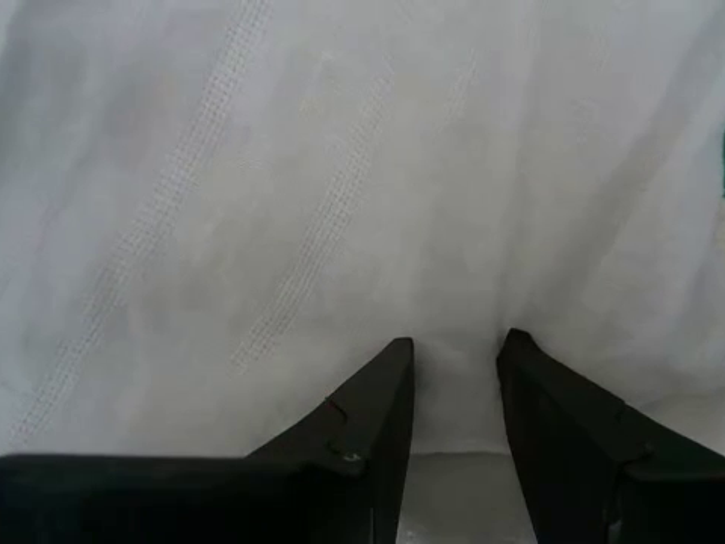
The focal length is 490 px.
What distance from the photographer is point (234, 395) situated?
0.108 meters

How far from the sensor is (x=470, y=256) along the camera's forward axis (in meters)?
0.100

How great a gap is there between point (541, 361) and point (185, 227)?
7.6 centimetres

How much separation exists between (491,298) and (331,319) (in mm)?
34

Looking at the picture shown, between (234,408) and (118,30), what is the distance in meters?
0.080

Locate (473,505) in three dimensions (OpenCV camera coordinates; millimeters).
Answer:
(25, 52, 107)

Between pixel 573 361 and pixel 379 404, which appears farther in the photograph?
pixel 573 361

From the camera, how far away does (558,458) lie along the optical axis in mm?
71

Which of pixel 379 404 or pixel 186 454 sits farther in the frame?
pixel 186 454

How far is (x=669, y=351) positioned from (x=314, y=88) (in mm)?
88

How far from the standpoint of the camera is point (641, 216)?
0.305 ft

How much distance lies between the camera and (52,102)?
4.08 inches

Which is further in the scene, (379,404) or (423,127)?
(423,127)

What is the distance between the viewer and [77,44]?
0.101 metres

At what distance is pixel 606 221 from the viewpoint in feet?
0.312

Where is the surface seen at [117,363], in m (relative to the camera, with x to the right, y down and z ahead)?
(-0.053, 0.020, 0.109)

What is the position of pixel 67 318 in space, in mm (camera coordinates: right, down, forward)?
(-62, 10, 108)

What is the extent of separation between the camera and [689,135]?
91 mm

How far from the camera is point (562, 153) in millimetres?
96

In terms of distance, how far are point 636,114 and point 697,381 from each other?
0.179 feet
